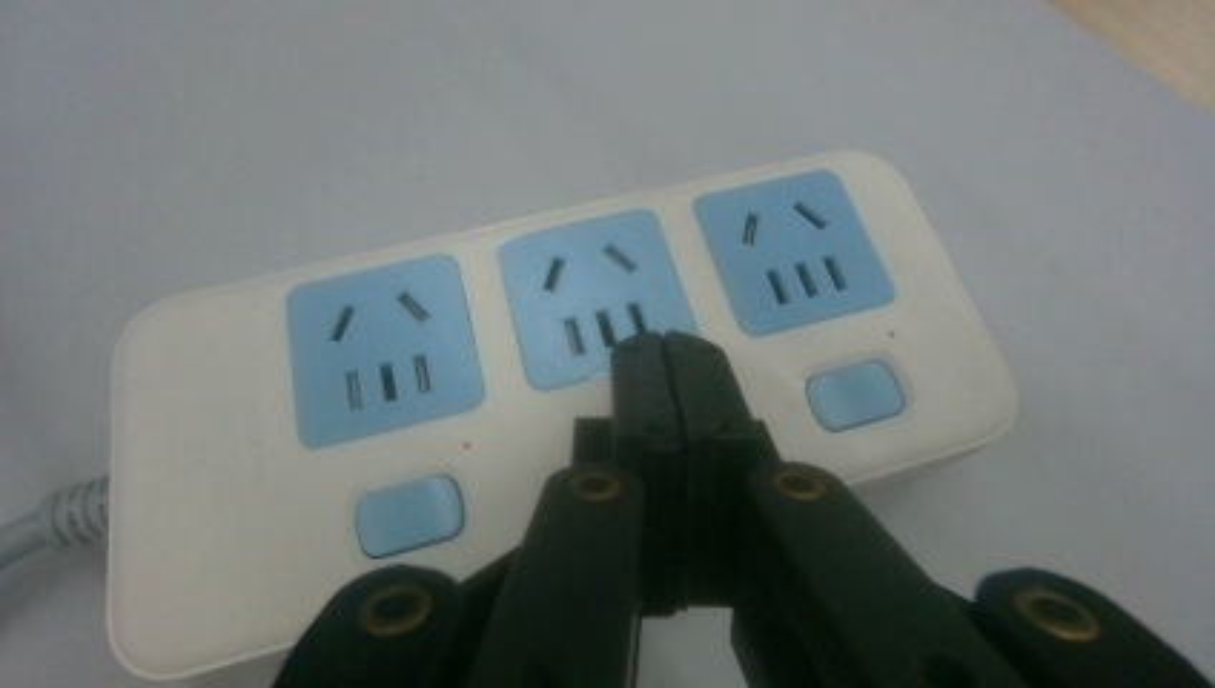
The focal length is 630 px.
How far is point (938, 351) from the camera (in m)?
0.122
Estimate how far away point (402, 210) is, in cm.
16.4
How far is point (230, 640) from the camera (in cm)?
9.9
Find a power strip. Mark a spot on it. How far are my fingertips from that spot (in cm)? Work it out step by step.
Where the fingertips would meet: at (655, 380), depth ≈ 11.2 cm
Power strip: at (351, 394), depth ≈ 11.4 cm
Forward = object depth − fingertip depth = 11.4 − 11.2 = 0.2 cm
Right of the fingertips ≈ -5.6 cm
Down from the fingertips ≈ 0.3 cm
Total distance = √(forward² + right² + down²) = √(0.2² + (-5.6)² + 0.3²) = 5.6 cm
